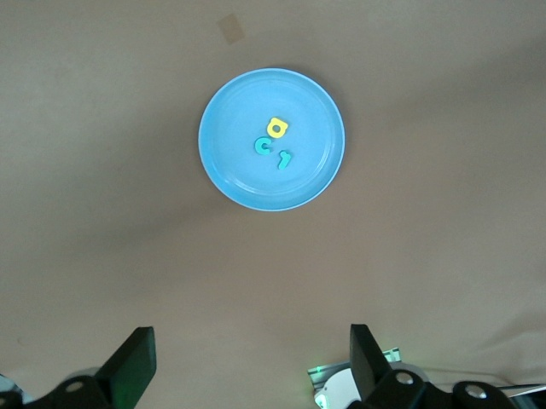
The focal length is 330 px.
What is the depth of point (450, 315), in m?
0.632
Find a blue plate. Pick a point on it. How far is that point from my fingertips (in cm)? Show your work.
Where the fingertips would meet: at (254, 333), depth ≈ 16.4 cm
Blue plate: at (270, 169), depth ≈ 48.2 cm
Ahead = object depth − fingertip depth = 48.2 − 16.4 = 31.8 cm
Right of the fingertips ≈ 0.2 cm
Down from the fingertips ≈ -11.8 cm
Straight-line distance = √(ahead² + right² + down²) = √(31.8² + 0.2² + (-11.8)²) = 33.9 cm
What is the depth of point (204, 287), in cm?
58.4
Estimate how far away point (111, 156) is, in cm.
47.3
